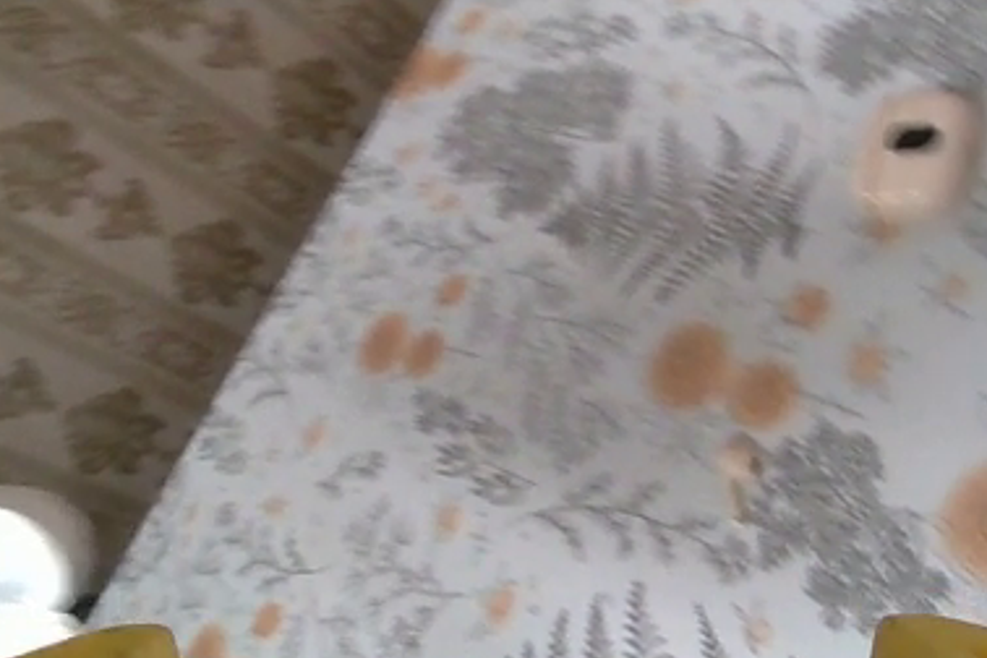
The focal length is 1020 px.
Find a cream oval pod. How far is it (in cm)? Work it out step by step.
Pixel: (920, 147)
Edge pixels: (900, 226), (935, 90)
Span in pixels = sqrt((935 - 900)^2 + (226 - 90)^2) = 140 px
Actual span ≈ 5.3 cm
Depth = focal length * actual span / span in pixels = 1020 * 5.3 / 140 = 38.6 cm
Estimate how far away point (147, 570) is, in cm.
64.8
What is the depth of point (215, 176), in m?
0.738
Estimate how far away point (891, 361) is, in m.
0.371
